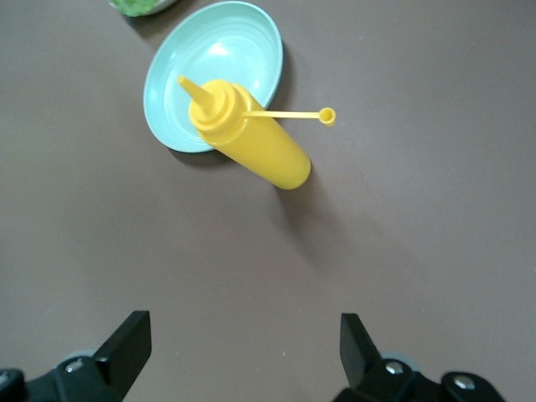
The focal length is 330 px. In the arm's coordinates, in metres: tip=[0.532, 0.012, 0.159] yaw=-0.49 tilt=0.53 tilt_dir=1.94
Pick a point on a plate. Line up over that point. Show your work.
Plate: pixel (228, 41)
Where the gripper would land: (326, 297)
Error right in the picture ≈ -0.108 m
Error up in the picture ≈ 0.314 m
Picture right, in the arm's axes = (cos(yaw), sin(yaw)) = (cos(-0.49), sin(-0.49)) = (0.882, -0.471)
Picture up, in the arm's axes = (-sin(yaw), cos(yaw)) = (0.471, 0.882)
Move = error right × picture right + error up × picture up = -0.108 × (0.882, -0.471) + 0.314 × (0.471, 0.882) = (0.053, 0.328) m
New position = tip + move = (0.532, 0.012) + (0.053, 0.328) = (0.585, 0.340) m
Distance to move = √(0.053² + 0.328²) = 0.332 m
Lined up to begin with (within 0.02 m)? 0.332 ≥ 0.02, so no
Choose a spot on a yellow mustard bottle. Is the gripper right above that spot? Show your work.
Yellow mustard bottle: pixel (257, 142)
Where the gripper would land: (326, 297)
Error right in the picture ≈ -0.017 m
Error up in the picture ≈ 0.118 m
Picture right, in the arm's axes = (cos(yaw), sin(yaw)) = (cos(-0.49), sin(-0.49)) = (0.882, -0.471)
Picture up, in the arm's axes = (-sin(yaw), cos(yaw)) = (0.471, 0.882)
Move = error right × picture right + error up × picture up = -0.017 × (0.882, -0.471) + 0.118 × (0.471, 0.882) = (0.041, 0.112) m
New position = tip + move = (0.532, 0.012) + (0.041, 0.112) = (0.573, 0.124) m
Distance to move = √(0.041² + 0.112²) = 0.119 m
Lined up (within 0.02 m)? 0.119 ≥ 0.02, so no
